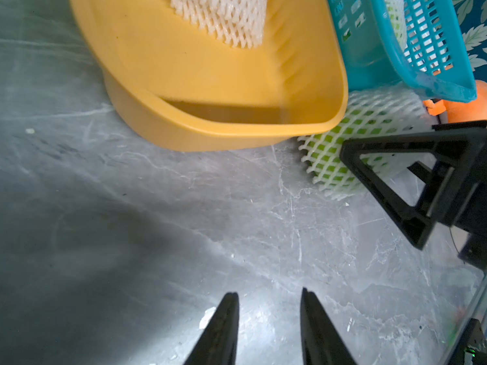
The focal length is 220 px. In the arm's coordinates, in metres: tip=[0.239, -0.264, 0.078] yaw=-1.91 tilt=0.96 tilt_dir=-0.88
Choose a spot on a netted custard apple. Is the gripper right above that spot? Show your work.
Netted custard apple: at (333, 151)
Spot straight below the gripper: (214, 286)
Offset right in the image ≈ 0.082 m
Offset up in the image ≈ 0.100 m
Image right, in the arm's axes = (cos(yaw), sin(yaw)) = (cos(-1.91), sin(-1.91)) = (-0.333, -0.943)
Image up, in the arm's axes = (-sin(yaw), cos(yaw)) = (0.943, -0.333)
Move = offset right × image right + offset up × image up = 0.082 × (-0.333, -0.943) + 0.100 × (0.943, -0.333) = (0.067, -0.111) m
New position = tip + move = (0.239, -0.264) + (0.067, -0.111) = (0.306, -0.375) m
Distance to move = √(0.067² + (-0.111)²) = 0.130 m
Lined up (within 0.02 m)? 0.130 ≥ 0.02, so no
